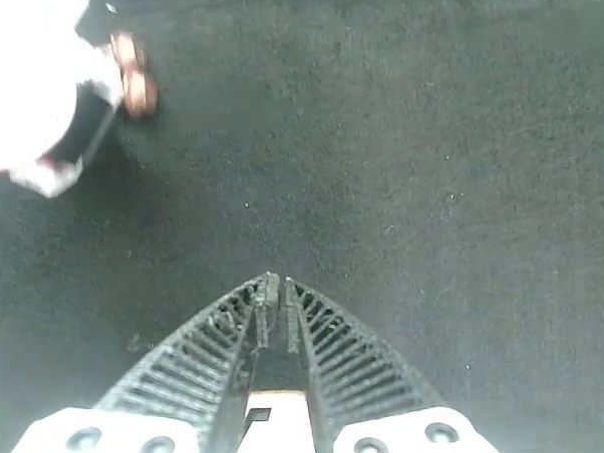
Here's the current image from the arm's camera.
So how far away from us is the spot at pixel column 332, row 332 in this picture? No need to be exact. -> Approximately 11 cm.
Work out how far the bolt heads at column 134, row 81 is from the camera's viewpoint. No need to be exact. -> Approximately 24 cm.
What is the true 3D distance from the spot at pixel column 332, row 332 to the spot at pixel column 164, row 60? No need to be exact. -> Approximately 19 cm.
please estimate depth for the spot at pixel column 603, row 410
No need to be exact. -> Approximately 24 cm.
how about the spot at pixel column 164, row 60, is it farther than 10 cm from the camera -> Yep.
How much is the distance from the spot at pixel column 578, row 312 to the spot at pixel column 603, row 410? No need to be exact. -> Approximately 5 cm.
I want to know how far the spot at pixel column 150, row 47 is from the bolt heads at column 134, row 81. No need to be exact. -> Approximately 2 cm.
